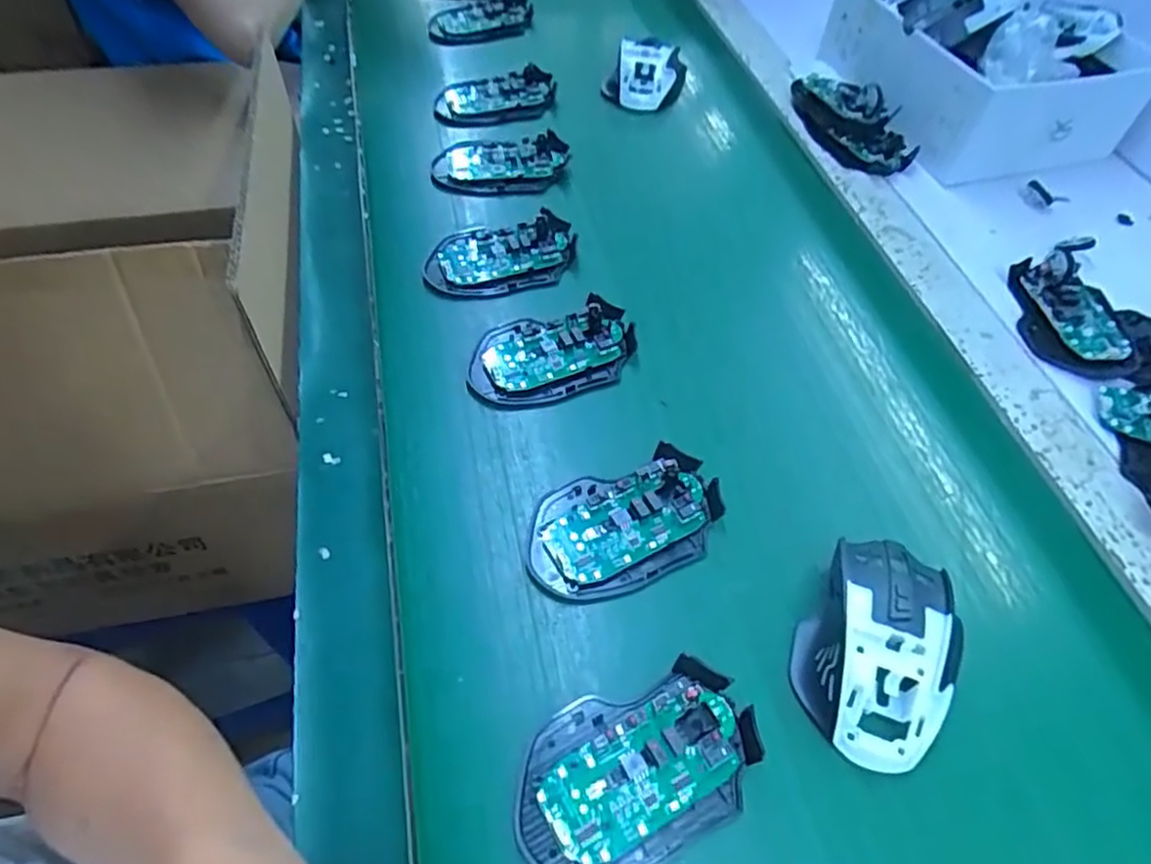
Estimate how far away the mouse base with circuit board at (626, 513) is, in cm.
39.3
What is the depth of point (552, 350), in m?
0.458
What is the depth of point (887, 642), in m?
0.330
